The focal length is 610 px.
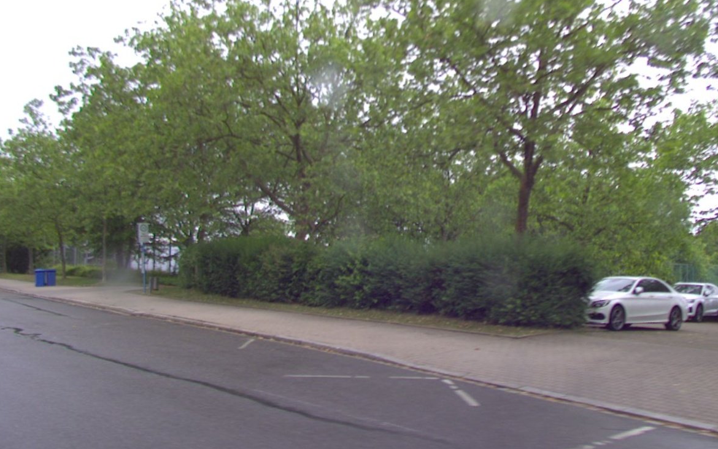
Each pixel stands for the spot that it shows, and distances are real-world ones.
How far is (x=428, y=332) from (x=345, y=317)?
4385mm

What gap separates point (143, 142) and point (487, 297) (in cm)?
1490

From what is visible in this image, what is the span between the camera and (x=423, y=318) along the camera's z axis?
1644 cm

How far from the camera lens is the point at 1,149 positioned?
44.3m

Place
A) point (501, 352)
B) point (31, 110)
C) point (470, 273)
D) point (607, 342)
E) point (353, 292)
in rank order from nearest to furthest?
point (501, 352) → point (607, 342) → point (470, 273) → point (353, 292) → point (31, 110)

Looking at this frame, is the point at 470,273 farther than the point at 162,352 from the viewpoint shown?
Yes

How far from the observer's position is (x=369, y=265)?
17874 mm

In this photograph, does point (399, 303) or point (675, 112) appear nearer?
point (399, 303)

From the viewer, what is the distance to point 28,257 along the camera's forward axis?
182 ft

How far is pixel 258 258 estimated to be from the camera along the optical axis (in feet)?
77.9

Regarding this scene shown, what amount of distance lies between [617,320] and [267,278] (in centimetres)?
1243

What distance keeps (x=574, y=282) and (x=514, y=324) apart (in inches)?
65.0

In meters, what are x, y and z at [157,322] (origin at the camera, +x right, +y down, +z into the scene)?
(-6.06, 2.90, 18.99)

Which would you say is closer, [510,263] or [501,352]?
[501,352]

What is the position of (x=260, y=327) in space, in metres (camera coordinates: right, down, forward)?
(-2.53, 2.61, 16.05)

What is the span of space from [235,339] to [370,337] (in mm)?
3168

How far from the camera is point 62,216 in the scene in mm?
44206

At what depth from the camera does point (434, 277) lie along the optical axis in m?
15.7

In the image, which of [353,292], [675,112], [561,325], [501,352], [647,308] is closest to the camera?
[501,352]

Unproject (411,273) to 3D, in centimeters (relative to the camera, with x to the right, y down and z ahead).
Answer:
(141, 125, 1618)

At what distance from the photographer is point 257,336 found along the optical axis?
14293 millimetres

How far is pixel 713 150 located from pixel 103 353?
95.6 feet

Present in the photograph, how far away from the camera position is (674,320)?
1646cm
